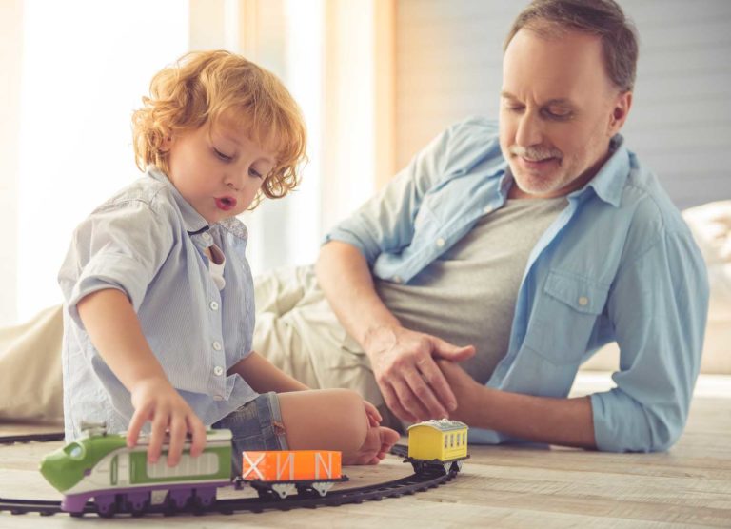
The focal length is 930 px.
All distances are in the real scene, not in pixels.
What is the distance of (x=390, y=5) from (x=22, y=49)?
123 inches

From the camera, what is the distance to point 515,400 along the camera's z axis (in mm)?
1681

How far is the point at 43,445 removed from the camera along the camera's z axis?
5.40 ft

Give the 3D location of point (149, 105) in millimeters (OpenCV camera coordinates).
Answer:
(-302, -223, 1305)

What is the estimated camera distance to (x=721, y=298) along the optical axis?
147 inches

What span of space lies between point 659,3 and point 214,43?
251 cm

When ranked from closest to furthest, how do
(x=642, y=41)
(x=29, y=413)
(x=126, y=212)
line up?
(x=126, y=212), (x=29, y=413), (x=642, y=41)

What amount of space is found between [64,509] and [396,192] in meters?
1.25

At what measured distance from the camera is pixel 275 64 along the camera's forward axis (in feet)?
13.5

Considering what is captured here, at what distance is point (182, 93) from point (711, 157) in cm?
386

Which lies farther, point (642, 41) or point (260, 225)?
point (642, 41)

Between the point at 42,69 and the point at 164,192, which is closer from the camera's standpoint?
the point at 164,192

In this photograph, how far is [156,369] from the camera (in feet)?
3.21

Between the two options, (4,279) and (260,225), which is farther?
(260,225)

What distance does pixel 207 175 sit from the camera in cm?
124

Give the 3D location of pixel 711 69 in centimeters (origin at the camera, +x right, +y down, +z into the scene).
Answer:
(173, -97, 466)

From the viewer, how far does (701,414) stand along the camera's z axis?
2.44m

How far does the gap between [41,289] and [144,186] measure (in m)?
1.39

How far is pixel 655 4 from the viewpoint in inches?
187

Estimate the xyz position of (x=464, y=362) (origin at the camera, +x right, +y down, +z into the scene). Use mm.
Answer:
(190, 188, 1800)

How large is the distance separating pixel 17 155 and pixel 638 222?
4.95 ft

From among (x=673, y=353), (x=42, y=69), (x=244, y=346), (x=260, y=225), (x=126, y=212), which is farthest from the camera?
(x=260, y=225)

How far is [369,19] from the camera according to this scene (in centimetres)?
479
